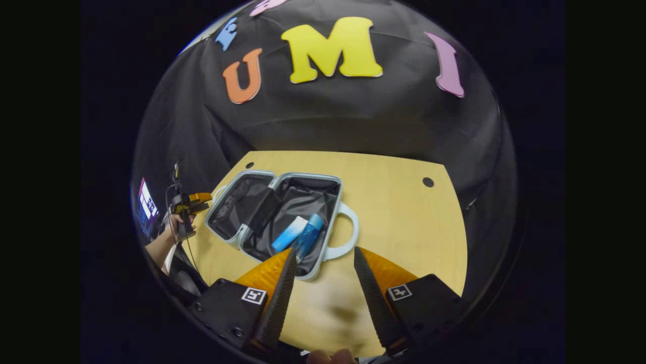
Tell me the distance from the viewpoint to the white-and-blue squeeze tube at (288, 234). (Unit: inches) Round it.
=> It's roughly 17 inches from the lens.
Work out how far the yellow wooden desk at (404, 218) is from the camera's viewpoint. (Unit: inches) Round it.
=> The yellow wooden desk at (404, 218) sits about 18 inches away.
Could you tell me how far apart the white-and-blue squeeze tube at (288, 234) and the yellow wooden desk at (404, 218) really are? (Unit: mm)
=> Close to 348 millimeters.
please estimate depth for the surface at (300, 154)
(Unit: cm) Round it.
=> It's about 84 centimeters away.
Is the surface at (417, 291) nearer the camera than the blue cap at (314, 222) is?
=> yes
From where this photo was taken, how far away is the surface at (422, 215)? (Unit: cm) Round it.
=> I'd estimate 46 centimeters.
